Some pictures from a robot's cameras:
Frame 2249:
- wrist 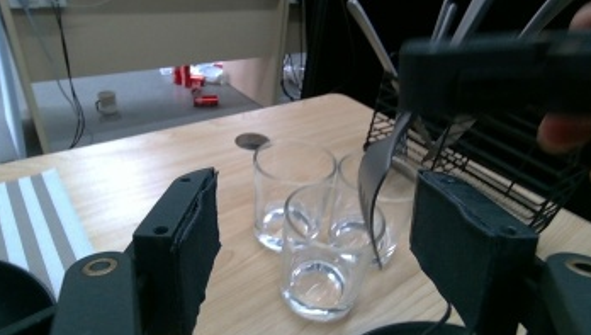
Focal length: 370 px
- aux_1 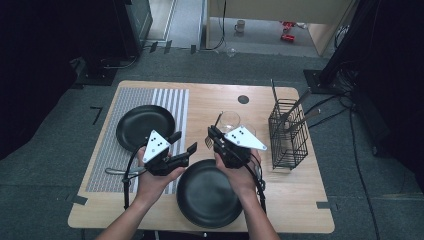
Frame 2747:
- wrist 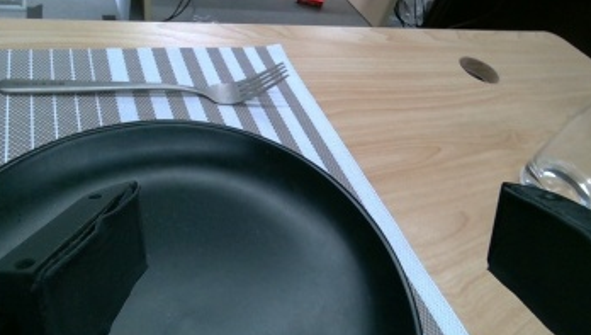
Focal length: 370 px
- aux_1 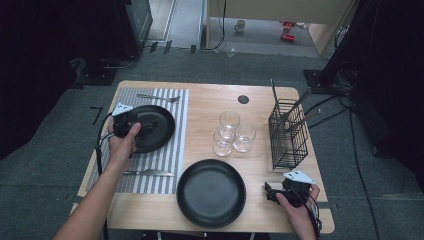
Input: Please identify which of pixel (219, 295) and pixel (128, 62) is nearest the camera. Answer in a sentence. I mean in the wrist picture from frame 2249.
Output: The closer one is pixel (219, 295).
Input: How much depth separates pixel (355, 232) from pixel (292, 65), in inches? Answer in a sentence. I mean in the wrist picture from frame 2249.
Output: The gap is 75.5 inches.
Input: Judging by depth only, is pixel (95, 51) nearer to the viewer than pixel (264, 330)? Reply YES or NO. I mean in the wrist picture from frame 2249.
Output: NO
